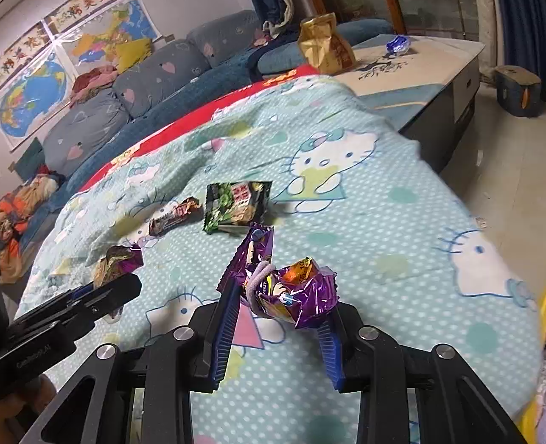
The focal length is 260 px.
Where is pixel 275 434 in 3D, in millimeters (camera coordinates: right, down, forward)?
(2, 116, 108)

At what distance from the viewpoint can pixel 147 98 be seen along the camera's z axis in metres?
2.103

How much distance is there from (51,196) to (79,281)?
6.635 ft

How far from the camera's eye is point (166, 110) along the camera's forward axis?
1791mm

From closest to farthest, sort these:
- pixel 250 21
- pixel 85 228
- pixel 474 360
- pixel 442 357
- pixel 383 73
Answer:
pixel 442 357
pixel 474 360
pixel 85 228
pixel 383 73
pixel 250 21

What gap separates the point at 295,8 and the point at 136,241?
2.762 metres

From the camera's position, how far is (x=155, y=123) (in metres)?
1.751

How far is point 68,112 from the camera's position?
1.833 meters

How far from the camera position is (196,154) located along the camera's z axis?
0.345 metres

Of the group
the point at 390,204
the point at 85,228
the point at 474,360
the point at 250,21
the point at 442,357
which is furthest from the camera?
the point at 250,21

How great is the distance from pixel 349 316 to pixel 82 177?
6.908ft

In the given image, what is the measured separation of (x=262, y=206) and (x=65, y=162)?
2.550m

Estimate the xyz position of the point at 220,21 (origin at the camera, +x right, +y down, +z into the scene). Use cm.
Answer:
(-58.3, -226.1, 226.1)

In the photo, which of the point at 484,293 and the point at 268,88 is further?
the point at 268,88

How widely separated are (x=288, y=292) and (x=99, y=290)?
13.0cm

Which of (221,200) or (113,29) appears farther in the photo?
(113,29)

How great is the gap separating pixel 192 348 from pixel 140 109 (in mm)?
2628

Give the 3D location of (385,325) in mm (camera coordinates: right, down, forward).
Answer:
(64, 59, 131)

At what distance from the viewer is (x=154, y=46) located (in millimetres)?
2200

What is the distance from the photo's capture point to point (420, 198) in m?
0.182

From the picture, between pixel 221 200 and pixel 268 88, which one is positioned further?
pixel 268 88

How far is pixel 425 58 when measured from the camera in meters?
0.762

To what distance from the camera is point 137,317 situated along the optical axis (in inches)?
8.15
